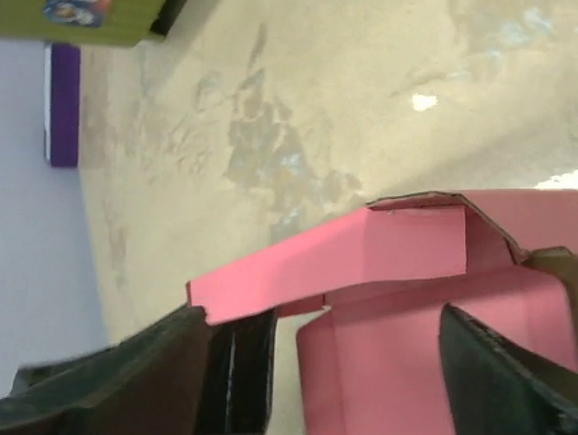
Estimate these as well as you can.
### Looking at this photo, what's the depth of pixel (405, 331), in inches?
9.0 in

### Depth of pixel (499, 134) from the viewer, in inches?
7.9 in

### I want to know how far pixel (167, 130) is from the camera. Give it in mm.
502 mm

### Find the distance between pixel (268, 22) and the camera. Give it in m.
0.341 m

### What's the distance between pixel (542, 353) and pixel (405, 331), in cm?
6.8 cm

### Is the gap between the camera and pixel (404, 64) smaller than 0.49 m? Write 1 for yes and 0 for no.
1

